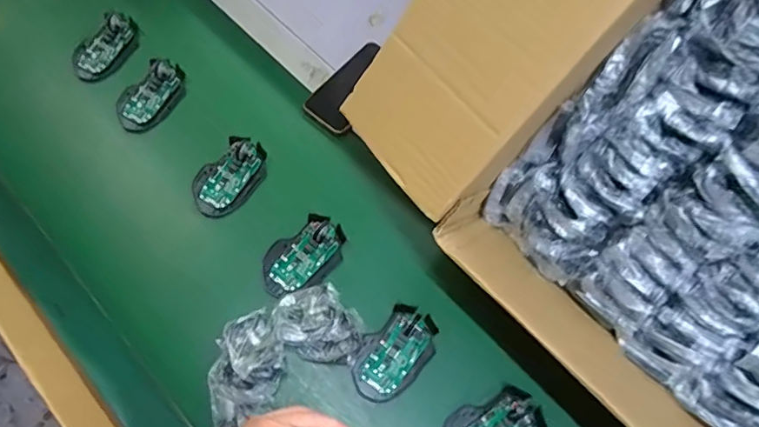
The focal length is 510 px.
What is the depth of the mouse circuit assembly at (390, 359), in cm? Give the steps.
Opposite edges: (427, 313), (363, 397)
Real size ≈ 12.1 cm
Size in pixels = √((427 − 363)² + (397 − 313)²) = 106 px
Depth = focal length × real size ÷ size in pixels = 510 × 12.1 ÷ 106 = 58.2 cm
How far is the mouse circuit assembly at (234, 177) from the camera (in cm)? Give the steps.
Opposite edges: (260, 143), (199, 211)
Real size ≈ 12.0 cm
Size in pixels = √((260 − 199)² + (211 − 143)²) = 91 px
Depth = focal length × real size ÷ size in pixels = 510 × 12.0 ÷ 91 = 67.3 cm
